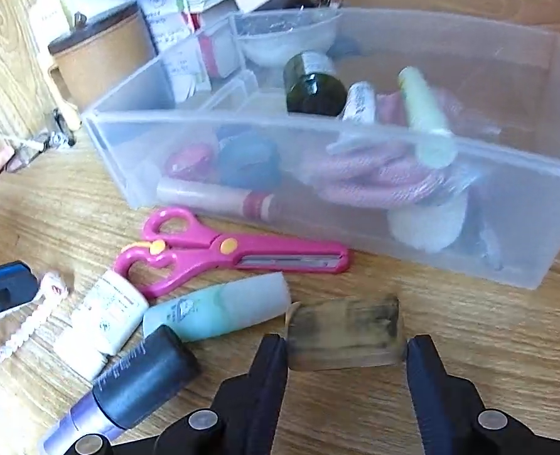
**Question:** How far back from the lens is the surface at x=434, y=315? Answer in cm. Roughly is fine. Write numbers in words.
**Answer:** Fifteen centimetres

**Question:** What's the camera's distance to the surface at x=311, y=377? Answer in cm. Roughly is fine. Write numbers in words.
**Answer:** Fifteen centimetres

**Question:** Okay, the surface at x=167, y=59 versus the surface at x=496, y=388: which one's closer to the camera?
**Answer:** The surface at x=496, y=388

